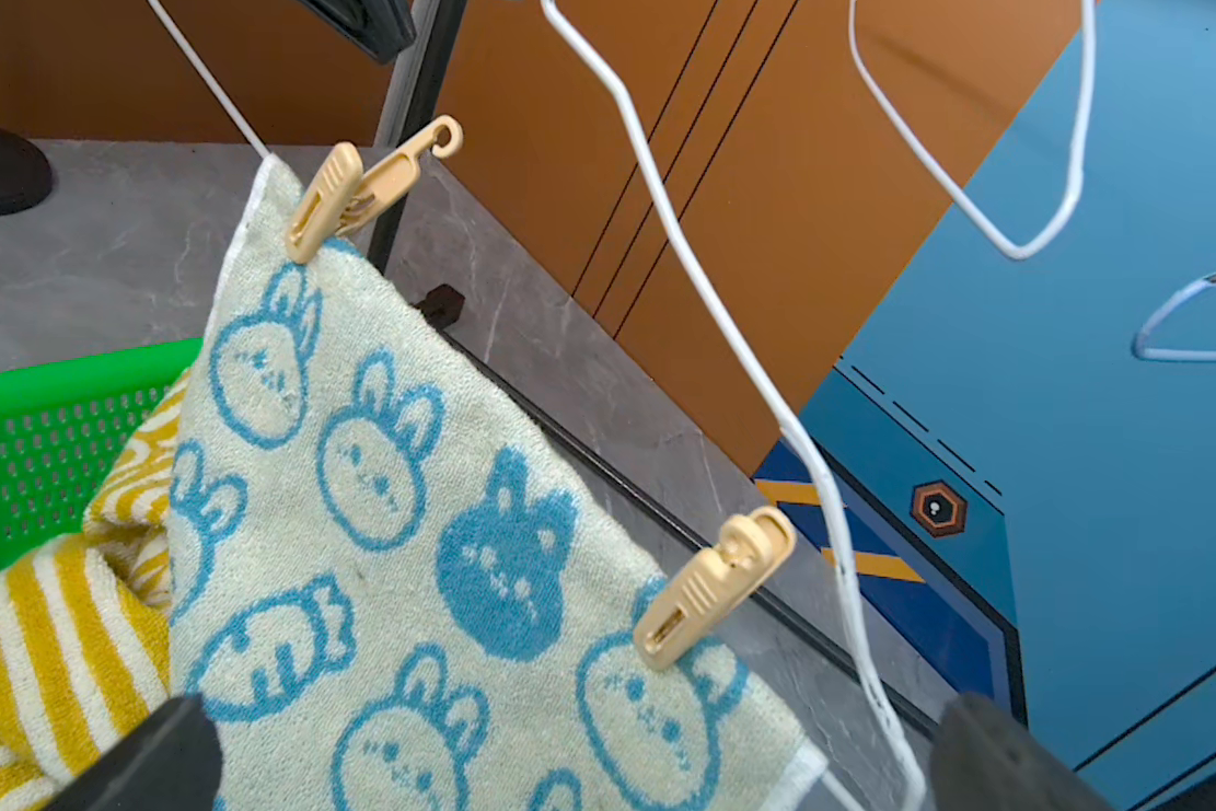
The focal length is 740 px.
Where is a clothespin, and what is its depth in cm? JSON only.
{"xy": [754, 543], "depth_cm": 19.1}
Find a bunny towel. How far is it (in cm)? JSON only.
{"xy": [506, 808], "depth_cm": 23.0}
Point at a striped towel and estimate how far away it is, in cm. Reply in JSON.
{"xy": [32, 675], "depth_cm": 24.5}
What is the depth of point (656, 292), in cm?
77.9
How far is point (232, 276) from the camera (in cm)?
28.3
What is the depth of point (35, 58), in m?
0.660
